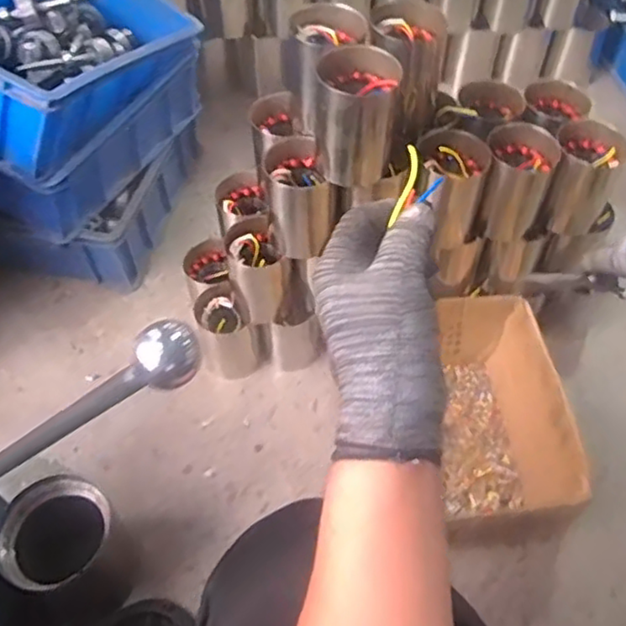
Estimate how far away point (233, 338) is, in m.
0.951
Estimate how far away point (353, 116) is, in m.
0.707
